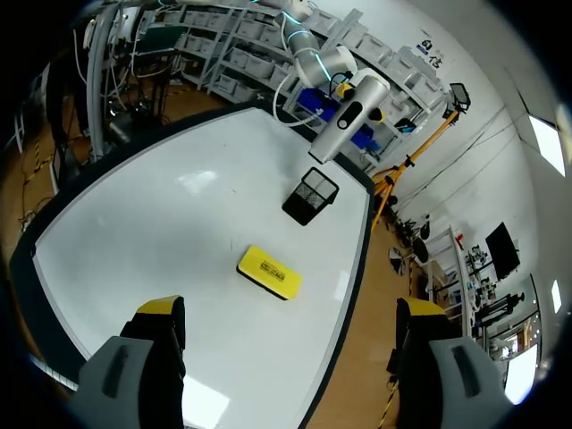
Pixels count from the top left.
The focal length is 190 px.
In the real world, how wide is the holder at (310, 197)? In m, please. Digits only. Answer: 0.072
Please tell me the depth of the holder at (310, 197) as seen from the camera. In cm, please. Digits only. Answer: 38.1
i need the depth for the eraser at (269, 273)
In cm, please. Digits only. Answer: 30.5
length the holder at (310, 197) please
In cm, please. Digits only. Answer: 12.0
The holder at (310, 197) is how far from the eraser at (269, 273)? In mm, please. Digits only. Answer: 171
